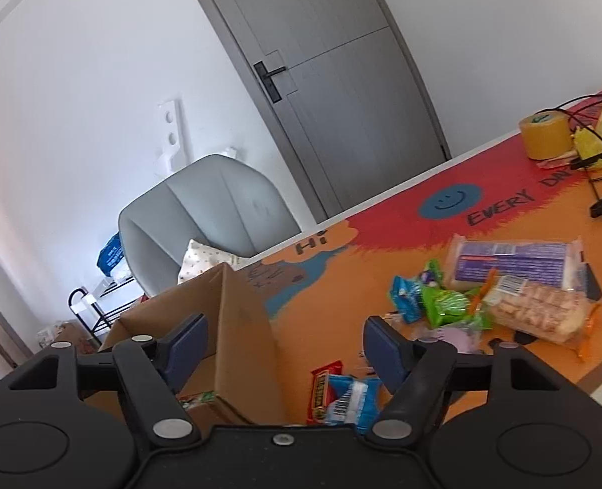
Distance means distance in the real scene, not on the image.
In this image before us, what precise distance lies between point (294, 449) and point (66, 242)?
2.464 metres

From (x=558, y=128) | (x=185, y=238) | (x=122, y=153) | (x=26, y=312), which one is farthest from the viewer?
(x=26, y=312)

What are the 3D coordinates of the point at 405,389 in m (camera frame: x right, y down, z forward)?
(0.022, 0.030, 0.072)

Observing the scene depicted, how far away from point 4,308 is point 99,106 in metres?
1.679

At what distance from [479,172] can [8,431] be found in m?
0.569

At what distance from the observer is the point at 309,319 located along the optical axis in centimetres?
40.2

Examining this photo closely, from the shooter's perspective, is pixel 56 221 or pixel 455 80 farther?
pixel 56 221

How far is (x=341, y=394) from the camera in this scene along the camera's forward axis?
0.889 feet

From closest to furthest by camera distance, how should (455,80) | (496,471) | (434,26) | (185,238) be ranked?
(496,471) → (185,238) → (434,26) → (455,80)

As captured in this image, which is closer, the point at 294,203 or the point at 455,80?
the point at 455,80

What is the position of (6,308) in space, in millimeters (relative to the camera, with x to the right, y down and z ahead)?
(-2156, 493, 2092)

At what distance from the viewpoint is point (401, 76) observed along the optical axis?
1.775 metres

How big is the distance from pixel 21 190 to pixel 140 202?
5.286ft

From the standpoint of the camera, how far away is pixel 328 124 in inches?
73.28

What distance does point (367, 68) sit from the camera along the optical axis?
175.3cm

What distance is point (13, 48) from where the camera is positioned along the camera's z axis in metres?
1.498

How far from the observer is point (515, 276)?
0.255m

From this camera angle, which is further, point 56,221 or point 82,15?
point 56,221

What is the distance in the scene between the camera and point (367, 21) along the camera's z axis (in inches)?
64.99

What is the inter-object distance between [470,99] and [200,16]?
135.1 centimetres

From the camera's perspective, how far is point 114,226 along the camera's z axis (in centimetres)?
200.8

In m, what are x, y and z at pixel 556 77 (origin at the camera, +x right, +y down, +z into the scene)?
(0.693, -0.438, 0.756)

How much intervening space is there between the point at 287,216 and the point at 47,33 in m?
1.850
